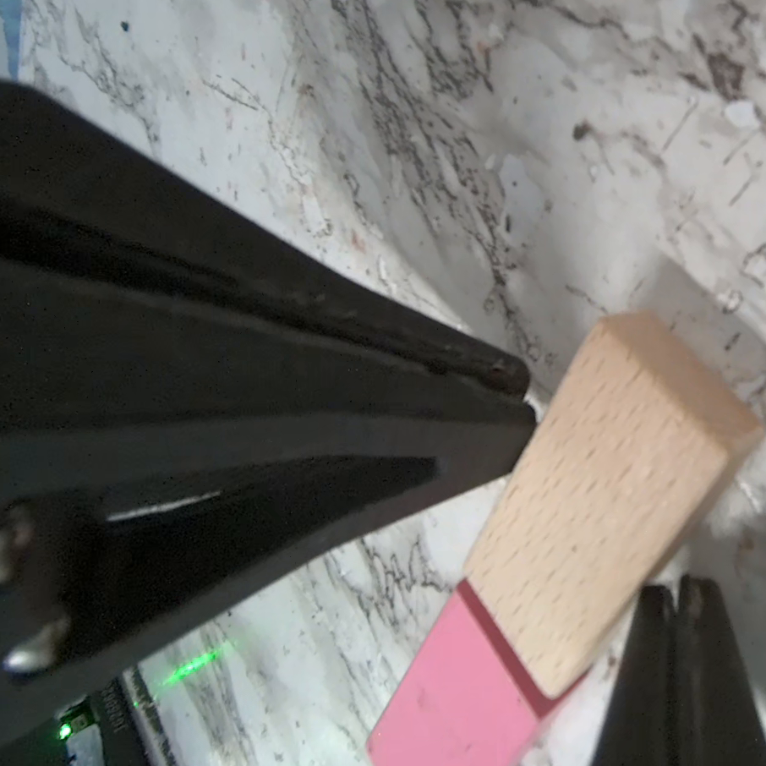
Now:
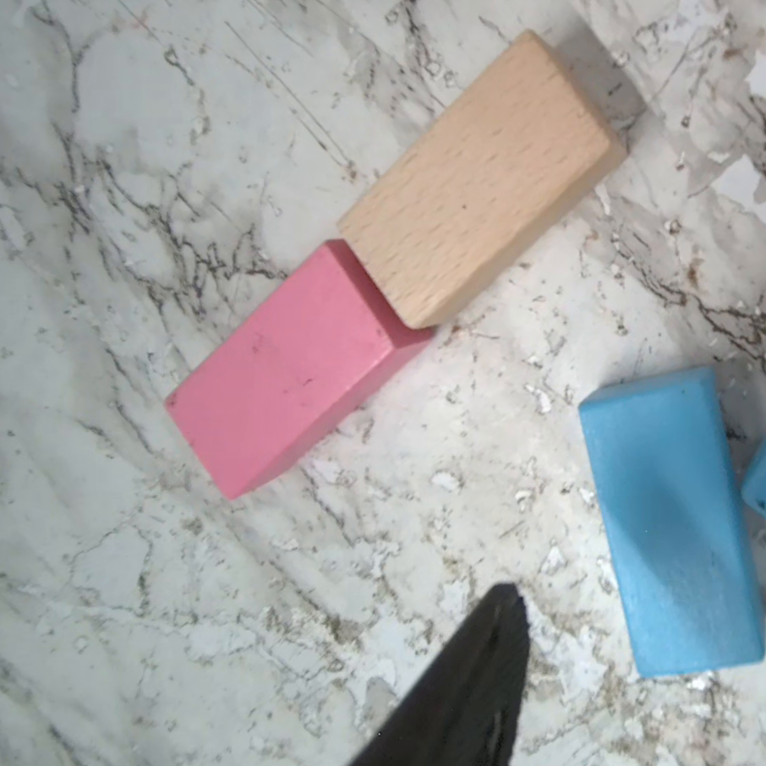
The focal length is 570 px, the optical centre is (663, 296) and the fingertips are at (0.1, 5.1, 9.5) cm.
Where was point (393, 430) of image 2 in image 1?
out of view
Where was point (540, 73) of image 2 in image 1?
[623, 373]
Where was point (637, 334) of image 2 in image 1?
out of view
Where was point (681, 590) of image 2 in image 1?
out of view
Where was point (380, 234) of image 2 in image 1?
[501, 582]
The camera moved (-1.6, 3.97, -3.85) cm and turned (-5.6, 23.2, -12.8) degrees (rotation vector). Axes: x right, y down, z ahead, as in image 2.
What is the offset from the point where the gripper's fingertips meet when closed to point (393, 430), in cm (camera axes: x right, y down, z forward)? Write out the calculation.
Match in image 1: out of view, so can't triangulate
Depth by eye ≈ 14.6 cm
Right of the camera ≈ -6.9 cm
Down from the camera ≈ 3.2 cm
From the fingertips = (right, down, depth) - fingertips = (-6.9, 3.2, 14.6) - (0.1, 5.1, 9.5) = (-7.0, -1.9, 5.1) cm
Between the fingers? no
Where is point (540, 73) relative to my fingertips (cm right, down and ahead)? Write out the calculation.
Match in image 1: (623, 373)
Lens distortion: small, but non-square pixels can throw off triangulation
Depth by eye ≈ 11.6 cm
Right of the camera ≈ -2.5 cm
Down from the camera ≈ -4.2 cm
From the fingertips = (right, down, depth) - fingertips = (-2.5, -4.2, 11.6) - (0.1, 5.1, 9.5) = (-2.6, -9.3, 2.1) cm
Between the fingers? no
